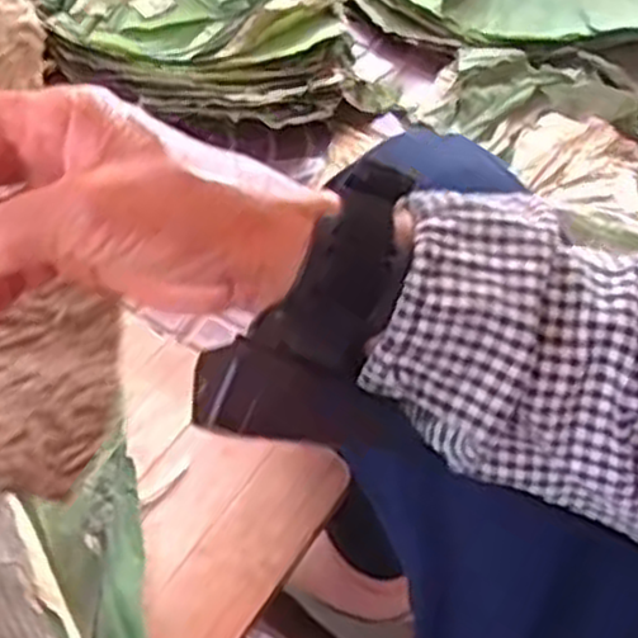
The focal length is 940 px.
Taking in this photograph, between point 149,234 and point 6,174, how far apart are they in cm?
7.7

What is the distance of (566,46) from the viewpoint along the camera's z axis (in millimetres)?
1280

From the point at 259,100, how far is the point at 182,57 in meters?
0.113

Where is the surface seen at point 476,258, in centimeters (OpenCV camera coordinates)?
(5.2, -2.1, 32.3)

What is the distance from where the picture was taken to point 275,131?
3.712 ft

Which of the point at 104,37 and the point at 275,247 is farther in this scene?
the point at 104,37

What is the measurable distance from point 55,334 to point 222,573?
193mm

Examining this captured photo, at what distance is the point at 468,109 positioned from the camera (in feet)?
4.034

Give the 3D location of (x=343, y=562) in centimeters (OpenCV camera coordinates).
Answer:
(1.6, 17.7, 72.1)

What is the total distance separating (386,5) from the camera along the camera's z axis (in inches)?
52.95

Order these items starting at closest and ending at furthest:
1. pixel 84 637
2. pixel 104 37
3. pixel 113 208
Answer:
pixel 113 208 → pixel 84 637 → pixel 104 37

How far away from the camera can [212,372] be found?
0.332 meters

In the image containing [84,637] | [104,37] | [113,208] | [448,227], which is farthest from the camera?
[104,37]

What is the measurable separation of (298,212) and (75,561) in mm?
295

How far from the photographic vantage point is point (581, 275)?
33.6 cm

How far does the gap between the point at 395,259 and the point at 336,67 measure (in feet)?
2.969

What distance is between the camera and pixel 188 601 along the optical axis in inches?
20.84

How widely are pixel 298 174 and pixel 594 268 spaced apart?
0.844 metres

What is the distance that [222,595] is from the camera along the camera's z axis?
53.5 cm

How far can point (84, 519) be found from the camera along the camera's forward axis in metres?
0.523

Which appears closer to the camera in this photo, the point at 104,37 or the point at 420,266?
the point at 420,266

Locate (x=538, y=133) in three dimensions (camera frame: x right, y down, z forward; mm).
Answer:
(274, -235, 1203)
